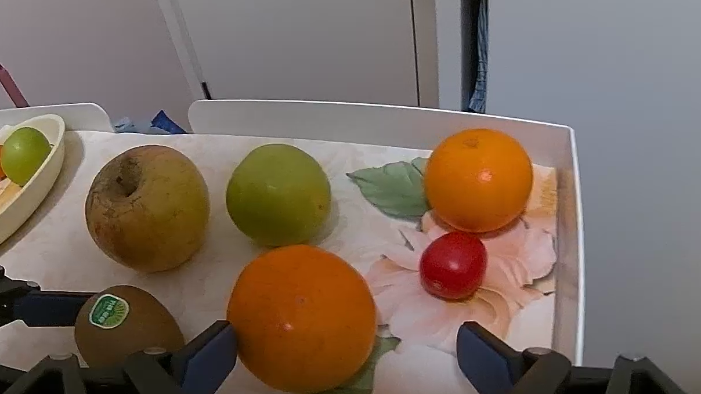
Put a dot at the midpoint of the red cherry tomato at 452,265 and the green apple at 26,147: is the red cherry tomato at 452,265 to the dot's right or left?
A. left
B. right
B
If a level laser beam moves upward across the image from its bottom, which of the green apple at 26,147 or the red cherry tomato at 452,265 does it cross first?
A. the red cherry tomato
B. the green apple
A
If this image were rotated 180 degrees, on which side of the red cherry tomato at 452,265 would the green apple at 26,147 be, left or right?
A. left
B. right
B
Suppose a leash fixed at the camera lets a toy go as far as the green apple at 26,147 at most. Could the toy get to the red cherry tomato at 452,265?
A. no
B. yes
B
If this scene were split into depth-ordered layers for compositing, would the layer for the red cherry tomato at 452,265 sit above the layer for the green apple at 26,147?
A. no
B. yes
B
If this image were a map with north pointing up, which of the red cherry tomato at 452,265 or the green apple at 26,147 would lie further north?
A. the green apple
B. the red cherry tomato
A
